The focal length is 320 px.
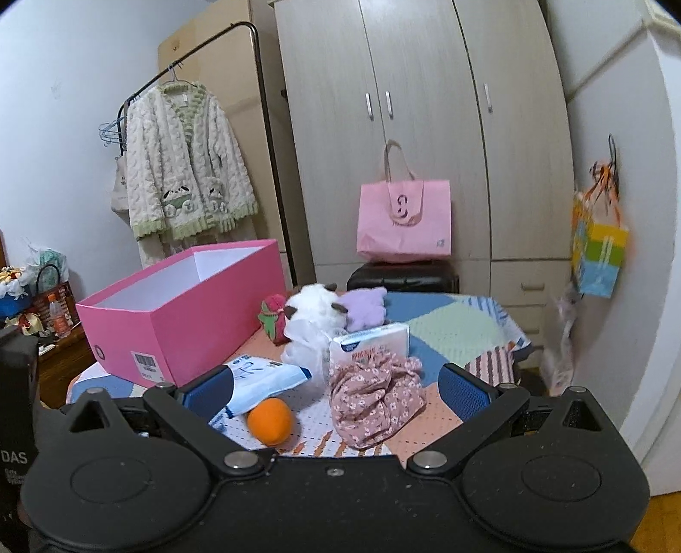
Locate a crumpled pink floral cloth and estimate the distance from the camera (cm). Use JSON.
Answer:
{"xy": [374, 401], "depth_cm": 24.5}

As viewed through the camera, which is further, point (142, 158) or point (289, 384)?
point (142, 158)

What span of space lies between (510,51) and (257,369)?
1.263 m

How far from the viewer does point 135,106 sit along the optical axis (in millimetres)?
906

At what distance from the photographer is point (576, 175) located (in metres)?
0.906

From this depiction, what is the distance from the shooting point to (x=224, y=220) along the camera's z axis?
1263mm

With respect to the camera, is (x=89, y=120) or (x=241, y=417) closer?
(x=241, y=417)

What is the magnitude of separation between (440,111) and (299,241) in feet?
2.678

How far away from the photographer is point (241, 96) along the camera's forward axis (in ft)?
4.173

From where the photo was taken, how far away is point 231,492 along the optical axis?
0.141ft

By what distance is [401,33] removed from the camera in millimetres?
916

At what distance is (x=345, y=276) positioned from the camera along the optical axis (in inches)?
51.28

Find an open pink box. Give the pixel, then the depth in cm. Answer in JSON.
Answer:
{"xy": [182, 315], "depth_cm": 31.8}

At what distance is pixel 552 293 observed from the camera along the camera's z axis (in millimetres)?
1066

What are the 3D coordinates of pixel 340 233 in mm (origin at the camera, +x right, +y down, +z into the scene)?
(0, -168, 1248)

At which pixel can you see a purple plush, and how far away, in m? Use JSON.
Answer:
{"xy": [365, 309], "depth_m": 0.410}

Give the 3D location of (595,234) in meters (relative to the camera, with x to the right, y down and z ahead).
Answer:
(0.619, -0.113, 0.588)

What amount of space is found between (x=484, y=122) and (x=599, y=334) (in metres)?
0.807

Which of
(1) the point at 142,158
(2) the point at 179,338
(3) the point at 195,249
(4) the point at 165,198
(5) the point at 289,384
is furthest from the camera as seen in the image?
(4) the point at 165,198

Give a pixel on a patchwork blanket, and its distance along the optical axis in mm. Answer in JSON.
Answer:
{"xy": [447, 328], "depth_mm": 398}

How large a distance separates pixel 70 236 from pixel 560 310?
2.174 metres
